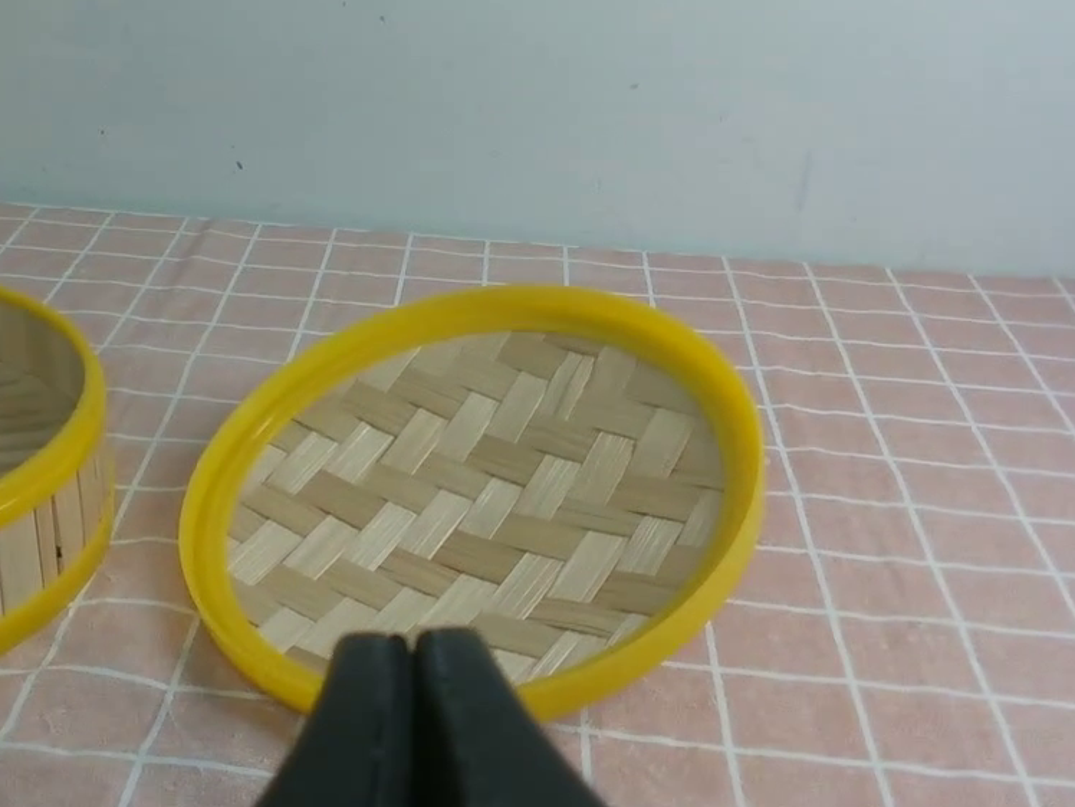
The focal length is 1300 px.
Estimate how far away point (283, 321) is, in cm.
70.3
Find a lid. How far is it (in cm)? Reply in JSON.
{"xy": [483, 469], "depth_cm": 52.7}
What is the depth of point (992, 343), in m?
0.694
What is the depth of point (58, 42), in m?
0.771
